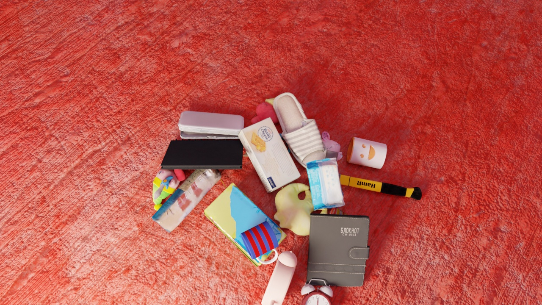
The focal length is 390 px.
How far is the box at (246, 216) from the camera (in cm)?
110.5
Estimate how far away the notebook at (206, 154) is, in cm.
118.1
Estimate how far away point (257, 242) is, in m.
0.991
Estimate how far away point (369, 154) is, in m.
1.174
